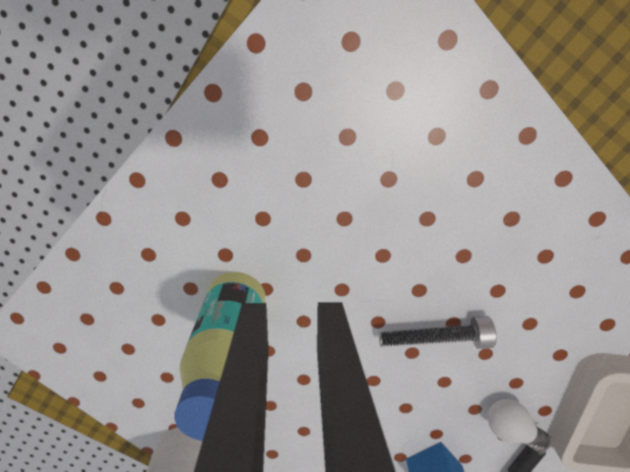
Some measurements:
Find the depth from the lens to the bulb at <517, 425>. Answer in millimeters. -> 354
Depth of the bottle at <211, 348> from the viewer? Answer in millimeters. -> 253
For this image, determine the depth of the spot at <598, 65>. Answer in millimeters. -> 281
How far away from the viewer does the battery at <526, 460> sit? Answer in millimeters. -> 392
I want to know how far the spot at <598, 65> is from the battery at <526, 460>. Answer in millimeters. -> 305
